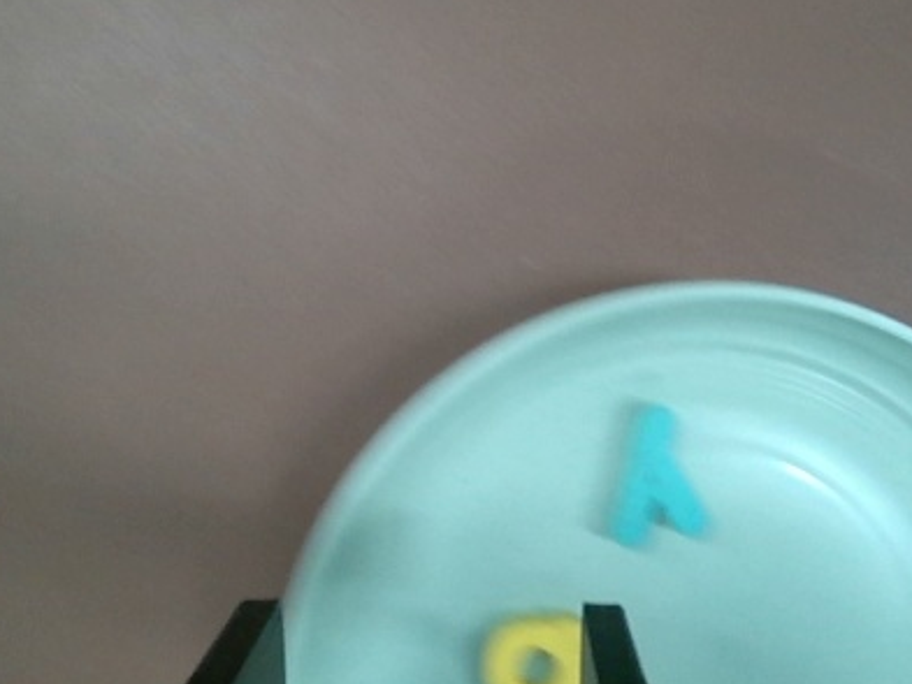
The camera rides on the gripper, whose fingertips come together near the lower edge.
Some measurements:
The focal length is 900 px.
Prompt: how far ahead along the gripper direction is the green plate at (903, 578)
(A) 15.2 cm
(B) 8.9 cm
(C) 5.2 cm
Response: C

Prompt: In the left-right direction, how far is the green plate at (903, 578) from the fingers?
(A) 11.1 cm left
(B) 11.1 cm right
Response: B

